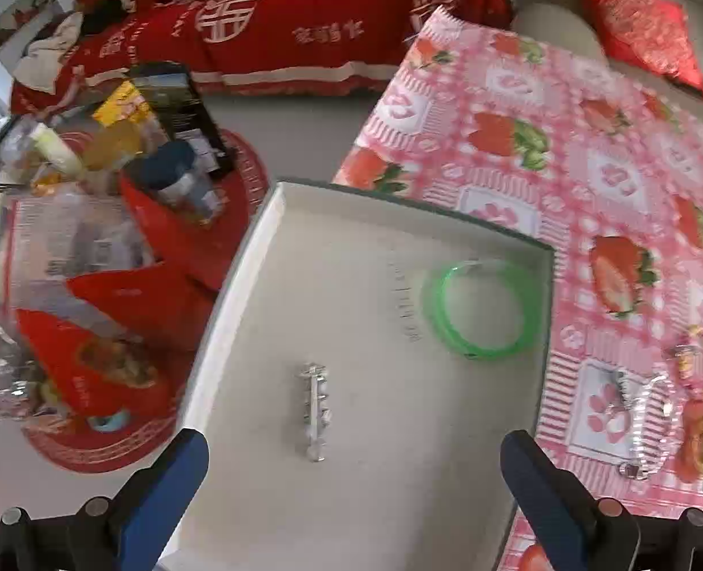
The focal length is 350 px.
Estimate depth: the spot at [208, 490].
Roughly 0.199 m from the viewpoint.
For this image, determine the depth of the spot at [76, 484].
Approximately 0.689 m.
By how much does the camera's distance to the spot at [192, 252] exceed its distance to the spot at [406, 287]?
Around 0.175 m deeper.
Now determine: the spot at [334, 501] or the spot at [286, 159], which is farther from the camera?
The spot at [286, 159] lies farther out.
